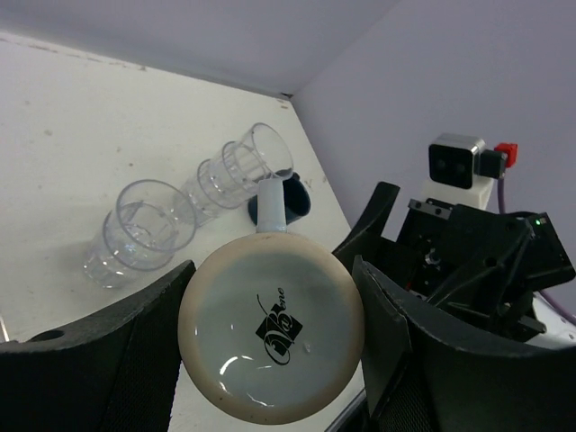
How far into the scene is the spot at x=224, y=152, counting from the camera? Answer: 0.464 metres
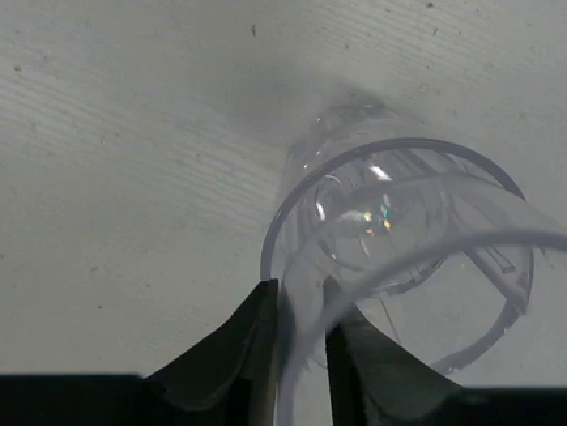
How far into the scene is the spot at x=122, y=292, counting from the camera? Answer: 0.263 metres
